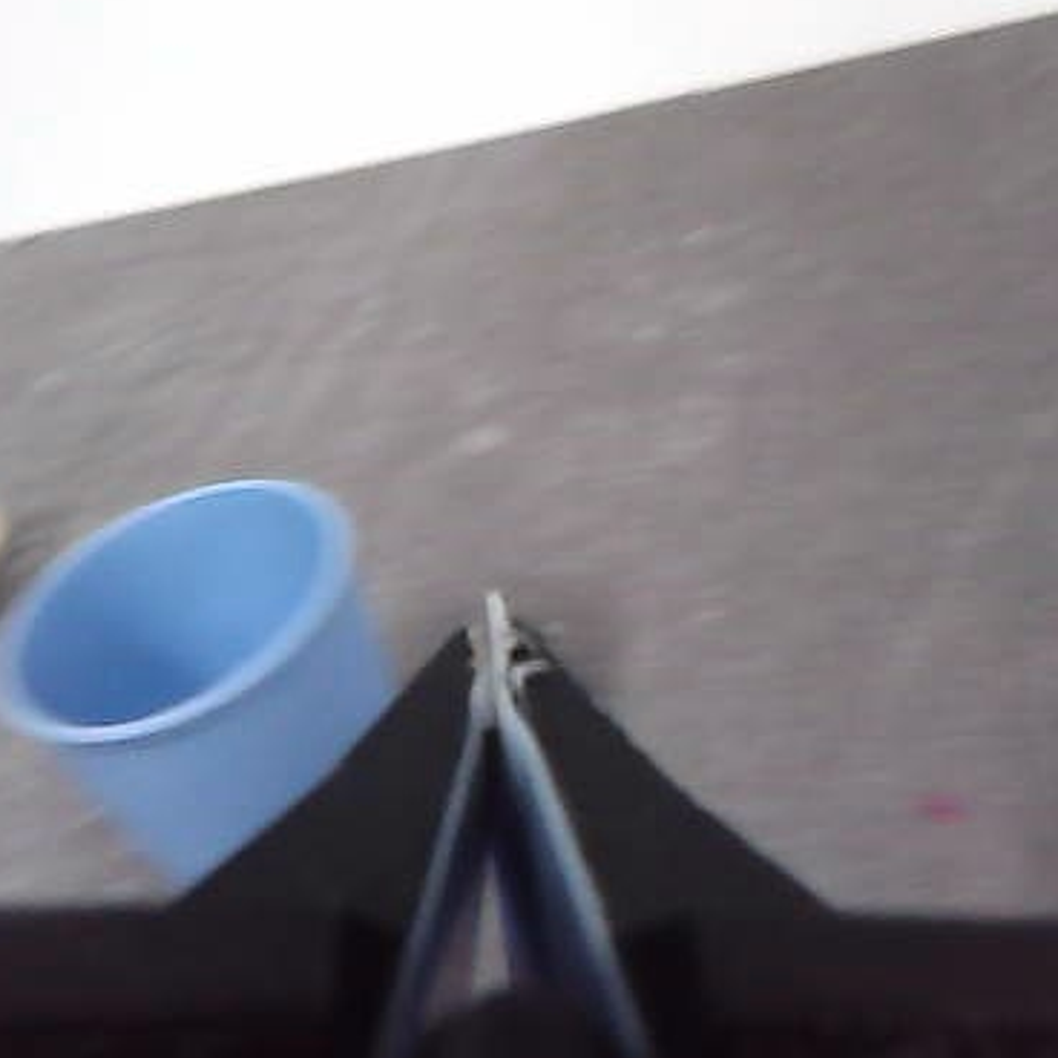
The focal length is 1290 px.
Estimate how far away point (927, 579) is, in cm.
37.3
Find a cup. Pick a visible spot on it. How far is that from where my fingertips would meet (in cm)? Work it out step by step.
Where the fingertips would meet: at (493, 660), depth ≈ 13.4 cm
Cup: at (191, 656), depth ≈ 33.6 cm
Ahead = object depth - fingertip depth = 33.6 - 13.4 = 20.2 cm
Right of the fingertips ≈ -7.9 cm
Down from the fingertips ≈ 3.8 cm
Straight-line distance = √(ahead² + right² + down²) = √(20.2² + (-7.9)² + 3.8²) = 22.0 cm
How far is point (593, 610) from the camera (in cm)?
40.4
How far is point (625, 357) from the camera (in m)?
0.53
